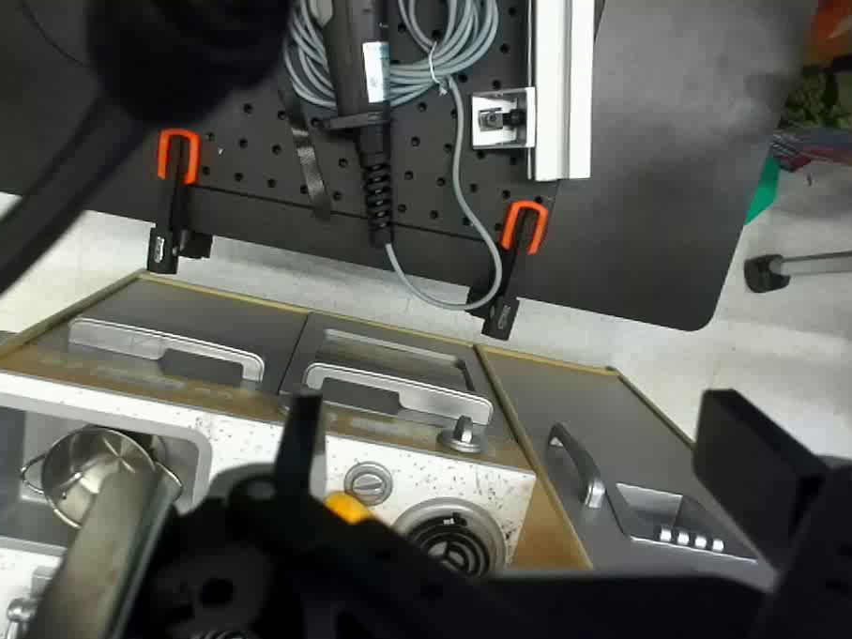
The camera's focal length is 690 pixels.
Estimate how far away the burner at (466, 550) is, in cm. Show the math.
Real size ≈ 8.9 cm
Edge pixels: (426, 520), (490, 569)
Size in the image = √((490 − 426)² + (569 − 520)²) = 81 px
Distance from the camera = focal length × real size ÷ size in the image = 690 × 8.9 ÷ 81 = 75.8 cm
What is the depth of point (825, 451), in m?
1.337
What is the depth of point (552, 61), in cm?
45.2
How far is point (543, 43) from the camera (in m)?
0.448
